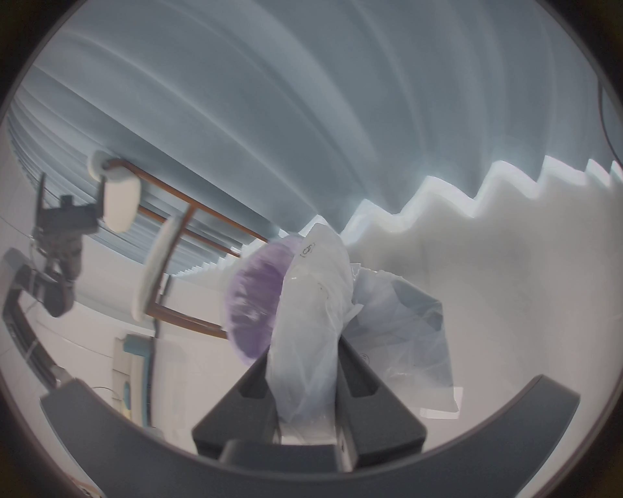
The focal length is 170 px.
Query: I want the one farther from the camera, point (250, 178) or point (208, 284). Return JSON.
Result: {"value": "point (208, 284)"}
Query: Please tell me the depth of point (160, 252) as seen from the camera. Give it in m. Return JSON.
Result: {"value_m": 0.375}
Query: For this image, determine the depth of point (280, 268). Give it in m. Return JSON.
Result: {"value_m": 0.373}
Query: point (361, 243) or point (414, 220) nearer to camera
Return JSON.
Result: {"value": "point (414, 220)"}
Query: What's the z-distance of point (319, 212) from the camera? Give it in m. Return JSON.
Result: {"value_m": 0.448}
Query: How far is it from point (208, 284) over to point (319, 212)? Give it in m. Return JSON.
Result: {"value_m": 1.126}
